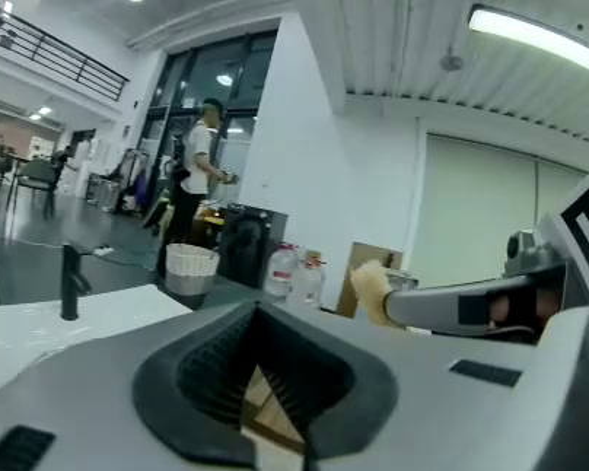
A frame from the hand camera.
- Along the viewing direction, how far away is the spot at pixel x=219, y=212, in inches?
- approximately 118.1 in
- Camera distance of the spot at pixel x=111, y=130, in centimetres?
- approximately 352.4 cm
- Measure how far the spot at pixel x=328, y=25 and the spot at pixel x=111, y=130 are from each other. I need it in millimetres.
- approximately 5053 mm
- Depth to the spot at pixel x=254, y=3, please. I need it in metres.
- approximately 2.427 m
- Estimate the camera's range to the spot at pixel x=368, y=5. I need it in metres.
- approximately 1.104 m
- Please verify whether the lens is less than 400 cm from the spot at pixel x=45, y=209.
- yes
